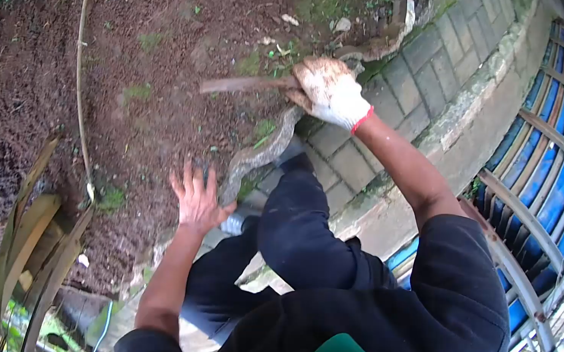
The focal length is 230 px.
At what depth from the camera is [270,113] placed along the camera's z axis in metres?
0.469

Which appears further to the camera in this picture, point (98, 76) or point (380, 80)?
point (380, 80)

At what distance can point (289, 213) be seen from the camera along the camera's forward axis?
0.319 metres

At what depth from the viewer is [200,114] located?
17.63 inches

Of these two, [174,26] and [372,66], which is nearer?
[174,26]

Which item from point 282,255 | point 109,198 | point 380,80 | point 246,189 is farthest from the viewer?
point 246,189

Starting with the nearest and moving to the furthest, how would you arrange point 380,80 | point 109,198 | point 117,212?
point 109,198, point 117,212, point 380,80

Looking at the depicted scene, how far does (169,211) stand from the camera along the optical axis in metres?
0.546

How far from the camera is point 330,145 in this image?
72.5cm

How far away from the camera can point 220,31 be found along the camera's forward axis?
35.7 cm

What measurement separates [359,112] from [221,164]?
311mm

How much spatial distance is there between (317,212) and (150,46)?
418mm

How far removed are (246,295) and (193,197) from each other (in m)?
0.270

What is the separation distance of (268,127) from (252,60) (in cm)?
14.4

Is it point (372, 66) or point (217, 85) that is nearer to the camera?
point (217, 85)

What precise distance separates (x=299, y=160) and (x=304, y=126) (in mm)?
102

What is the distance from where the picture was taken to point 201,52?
1.208 feet

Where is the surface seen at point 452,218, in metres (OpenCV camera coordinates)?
(0.210, 0.049, 0.225)

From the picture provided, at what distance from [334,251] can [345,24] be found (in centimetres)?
43.4

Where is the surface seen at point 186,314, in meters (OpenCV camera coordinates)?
(-0.188, 0.285, 0.387)

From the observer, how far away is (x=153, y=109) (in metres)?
0.407

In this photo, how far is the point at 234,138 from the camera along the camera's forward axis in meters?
0.487

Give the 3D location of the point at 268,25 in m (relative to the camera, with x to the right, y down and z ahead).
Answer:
(-0.018, -0.289, 0.378)
